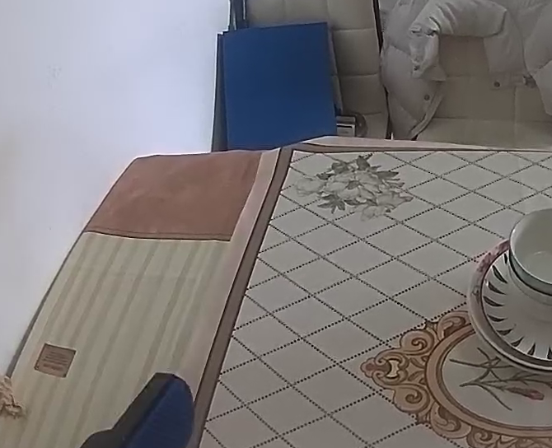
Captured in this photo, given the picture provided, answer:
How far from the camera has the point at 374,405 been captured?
21.60 inches

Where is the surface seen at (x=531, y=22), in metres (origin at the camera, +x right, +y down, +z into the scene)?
(0.610, -0.511, 1.063)

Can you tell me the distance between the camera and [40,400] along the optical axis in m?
0.686

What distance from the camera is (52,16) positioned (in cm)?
77.7

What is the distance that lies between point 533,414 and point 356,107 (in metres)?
1.133

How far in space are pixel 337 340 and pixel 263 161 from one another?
40.4cm

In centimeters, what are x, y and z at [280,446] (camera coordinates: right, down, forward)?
(-0.4, 25.6, 54.7)

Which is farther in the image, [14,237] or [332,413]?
[14,237]

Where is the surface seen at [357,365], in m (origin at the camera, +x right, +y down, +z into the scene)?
(0.096, 0.172, 0.592)

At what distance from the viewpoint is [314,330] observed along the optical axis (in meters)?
0.645

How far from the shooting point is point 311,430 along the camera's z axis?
0.551 m

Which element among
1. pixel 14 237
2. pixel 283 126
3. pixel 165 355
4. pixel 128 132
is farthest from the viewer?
pixel 283 126

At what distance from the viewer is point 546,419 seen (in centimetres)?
46.9

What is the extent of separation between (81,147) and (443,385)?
0.745 metres

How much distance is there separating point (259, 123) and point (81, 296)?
703 mm

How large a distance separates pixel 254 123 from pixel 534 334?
0.965 m

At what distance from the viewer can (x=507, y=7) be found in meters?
1.075

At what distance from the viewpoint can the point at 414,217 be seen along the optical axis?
731 millimetres

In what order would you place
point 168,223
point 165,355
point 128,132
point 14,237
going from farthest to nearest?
point 128,132 → point 168,223 → point 14,237 → point 165,355

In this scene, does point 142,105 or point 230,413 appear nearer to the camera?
point 230,413

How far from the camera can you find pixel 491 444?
47.3 centimetres

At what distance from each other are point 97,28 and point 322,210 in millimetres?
567

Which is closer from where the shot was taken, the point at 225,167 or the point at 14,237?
the point at 14,237
